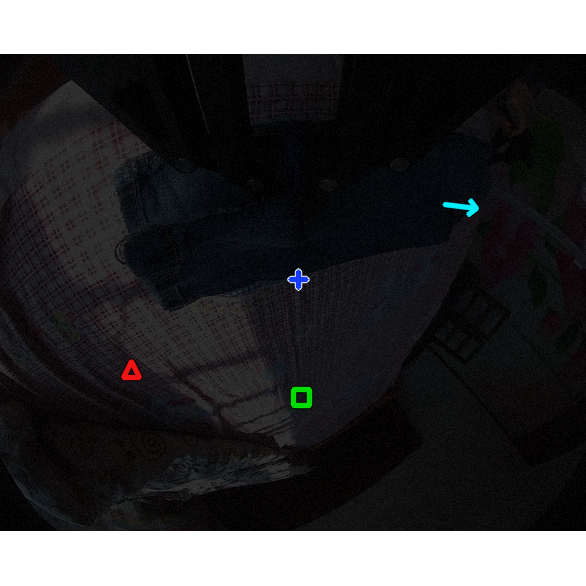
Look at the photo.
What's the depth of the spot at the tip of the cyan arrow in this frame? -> Maybe 491 mm.
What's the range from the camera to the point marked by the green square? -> Looks like 577 mm.
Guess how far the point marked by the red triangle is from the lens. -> I'd estimate 204 mm.
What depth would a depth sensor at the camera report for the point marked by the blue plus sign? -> The depth is 272 mm.
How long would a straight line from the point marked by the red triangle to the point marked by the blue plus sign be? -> Just about 234 mm.
